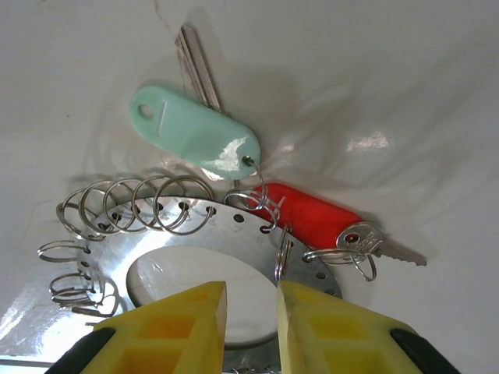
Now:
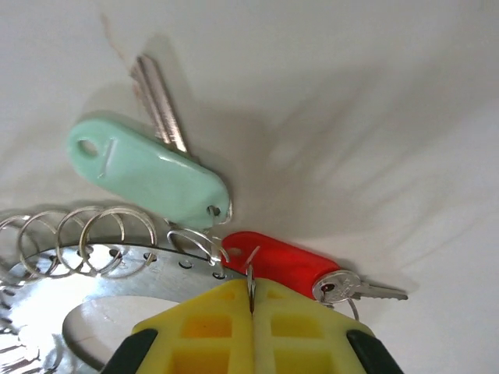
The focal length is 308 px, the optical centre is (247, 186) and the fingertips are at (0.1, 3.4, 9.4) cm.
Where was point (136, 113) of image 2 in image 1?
[181, 78]
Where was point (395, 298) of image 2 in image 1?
[414, 263]
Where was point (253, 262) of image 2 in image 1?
[282, 212]
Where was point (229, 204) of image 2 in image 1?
[260, 155]
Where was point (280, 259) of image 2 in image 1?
[307, 211]
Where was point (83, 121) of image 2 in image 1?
[140, 88]
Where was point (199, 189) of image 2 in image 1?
[234, 142]
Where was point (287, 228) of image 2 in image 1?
[312, 180]
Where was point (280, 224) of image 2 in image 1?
[305, 176]
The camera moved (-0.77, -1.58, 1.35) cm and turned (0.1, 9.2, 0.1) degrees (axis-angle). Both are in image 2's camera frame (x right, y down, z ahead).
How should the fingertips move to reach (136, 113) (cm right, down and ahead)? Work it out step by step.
Match in image 1: (181, 78)
Lens distortion: small
With the camera's turn undone = (181, 78) rotated by (-0.1, -9.2, -0.1) degrees = (127, 73)
Shift in y = 73 - 113 = -40 px
Pixels from centre = 73 - 186 = -113 px
Depth = (focal length · move down - pixels from centre · move ahead) / shift = (308 · (-1.58) - (-113) · 1.35) / (-40) = (-486.64 - (-152.55)) / (-40) = -334.09 / (-40) = 8.4 cm
Right of the camera = (x - centre x) · depth / focal length = (136 - 247) · 8.4 / 308 = -3.0 cm
Down from the camera = (y - centre y) · depth / focal length = (113 - 186) · 8.4 / 308 = -2.0 cm
Offset = (right, down, depth) - fingertips = (-3.0, -2.0, 8.4) - (0.1, 3.4, 9.4) = (-3.1, -5.4, -1.0) cm
Is that point where the fingertips would close? no
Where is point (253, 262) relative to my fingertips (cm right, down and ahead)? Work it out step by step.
Match in image 1: (282, 212)
Lens distortion: small
With the camera's turn undone = (282, 212) rotated by (-0.1, -9.2, -0.1) degrees = (232, 212)
Shift in y = 212 - 262 = -50 px
Pixels from centre = 212 - 186 = 26 px
Depth = (focal length · move down - pixels from centre · move ahead) / shift = (308 · (-1.58) - 26 · 1.35) / (-50) = (-486.64 - 35.1) / (-50) = -521.74 / (-50) = 10.4 cm
Right of the camera = (x - centre x) · depth / focal length = (253 - 247) · 10.4 / 308 = 0.2 cm
Down from the camera = (y - centre y) · depth / focal length = (262 - 186) · 10.4 / 308 = 2.6 cm
Offset = (right, down, depth) - fingertips = (0.2, 2.6, 10.4) - (0.1, 3.4, 9.4) = (0.1, -0.8, 1.0) cm
Is that point where the fingertips would close? maybe
